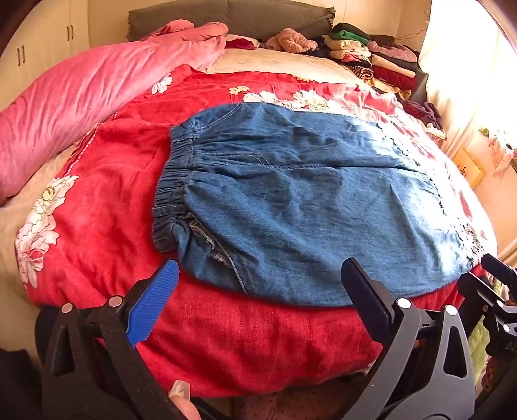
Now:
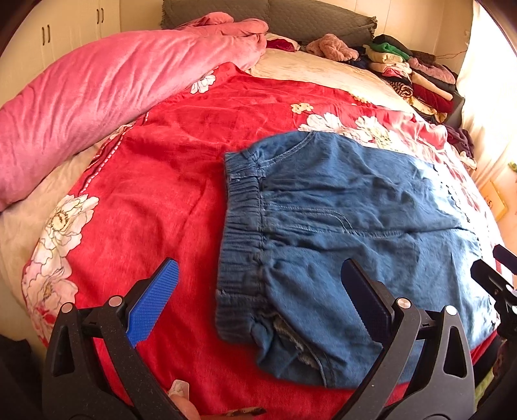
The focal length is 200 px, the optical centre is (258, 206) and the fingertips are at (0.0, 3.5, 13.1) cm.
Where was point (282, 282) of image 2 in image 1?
[195, 191]
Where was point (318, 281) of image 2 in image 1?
[227, 192]
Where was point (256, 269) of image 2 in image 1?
[179, 188]
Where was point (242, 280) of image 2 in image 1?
[169, 197]
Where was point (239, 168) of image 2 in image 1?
[179, 135]
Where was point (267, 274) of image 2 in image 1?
[185, 188]
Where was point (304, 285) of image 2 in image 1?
[212, 192]
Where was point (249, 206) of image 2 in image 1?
[182, 155]
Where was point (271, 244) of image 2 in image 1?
[193, 172]
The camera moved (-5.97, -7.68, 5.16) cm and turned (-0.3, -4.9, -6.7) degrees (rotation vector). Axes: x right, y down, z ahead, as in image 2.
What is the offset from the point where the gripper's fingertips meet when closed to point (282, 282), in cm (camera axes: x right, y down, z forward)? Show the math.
Match in image 1: (195, 191)
Lens distortion: small
Corrected for the turn = (195, 191) rotated by (0.3, 4.9, 6.7) degrees = (215, 184)
Disparity in y = 184 − 282 = -98 px
Pixels from centre = 184 − 206 = -22 px
Depth = (focal length × move down − pixels from centre × move ahead) ÷ disparity = (200 × (-7.68) − (-22) × 5.16) ÷ (-98) = (-1536 − (-113.52)) ÷ (-98) = -1422.48 ÷ (-98) = 14.5 cm
Right of the camera ≈ 1.9 cm
Down from the camera ≈ 5.9 cm
From the fingertips = (right, down, depth) − fingertips = (1.9, 5.9, 14.5) − (0.0, 3.5, 13.1) = (1.9, 2.4, 1.4) cm
Between the fingers? no
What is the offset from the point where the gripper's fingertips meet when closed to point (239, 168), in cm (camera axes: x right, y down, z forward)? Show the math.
Match in image 1: (179, 135)
Lens distortion: too large to triangulate
Depth by eye ≈ 22.7 cm
Right of the camera = (x − centre x) × depth ÷ focal length = (239 − 258) × 22.7 ÷ 200 = -2.2 cm
Down from the camera = (y − centre y) × depth ÷ focal length = (168 − 206) × 22.7 ÷ 200 = -4.3 cm
From the fingertips = (right, down, depth) − fingertips = (-2.2, -4.3, 22.7) − (0.0, 3.5, 13.1) = (-2.2, -7.8, 9.6) cm
Between the fingers? no
